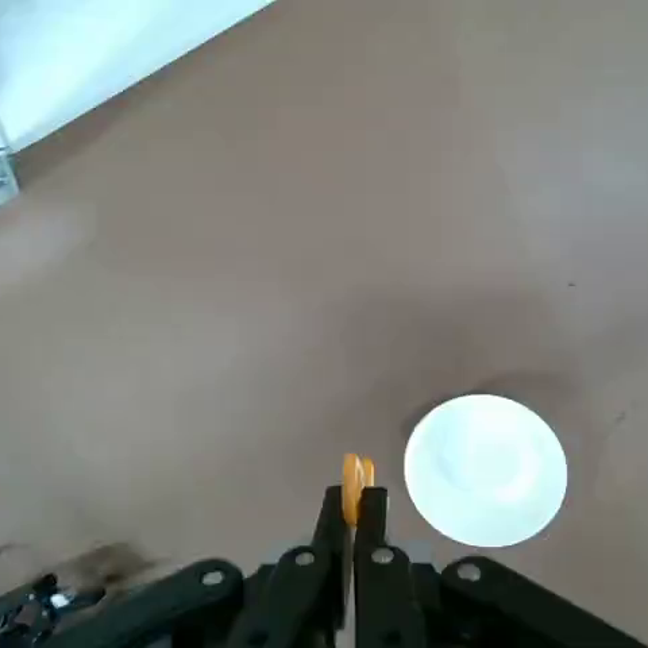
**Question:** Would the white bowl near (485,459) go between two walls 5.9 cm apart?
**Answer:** No.

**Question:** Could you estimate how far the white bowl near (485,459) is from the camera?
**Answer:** ~42.6 cm.

